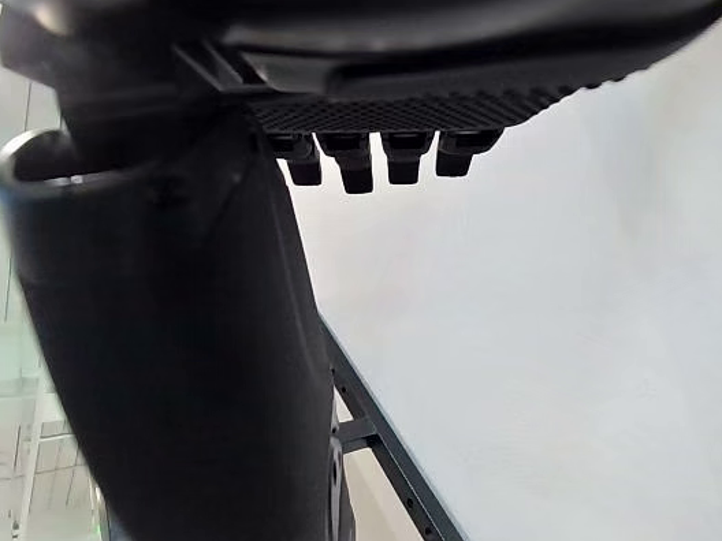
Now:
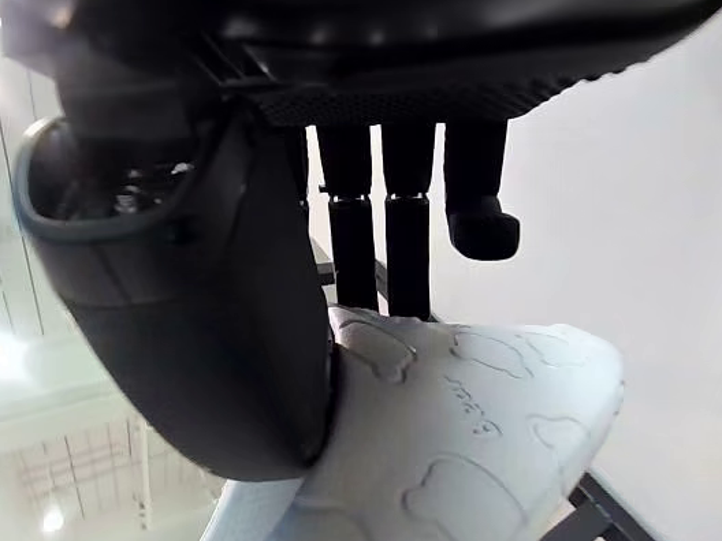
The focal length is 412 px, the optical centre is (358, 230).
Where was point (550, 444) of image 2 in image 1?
out of view
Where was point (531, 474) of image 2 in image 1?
out of view
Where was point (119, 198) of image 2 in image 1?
moved
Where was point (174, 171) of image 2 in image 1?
moved
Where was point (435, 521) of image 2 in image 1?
out of view
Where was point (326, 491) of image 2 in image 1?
out of view
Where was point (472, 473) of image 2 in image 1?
out of view
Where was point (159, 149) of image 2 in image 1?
on the gripper
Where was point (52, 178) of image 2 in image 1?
on the gripper
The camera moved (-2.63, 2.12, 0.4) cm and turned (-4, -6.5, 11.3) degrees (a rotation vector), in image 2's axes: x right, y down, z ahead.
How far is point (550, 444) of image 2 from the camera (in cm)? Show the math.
In image 1: out of view, so can't triangulate
Depth ~ 7.8 cm
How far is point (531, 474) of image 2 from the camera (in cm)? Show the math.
In image 1: out of view, so can't triangulate
Depth ~ 7.4 cm
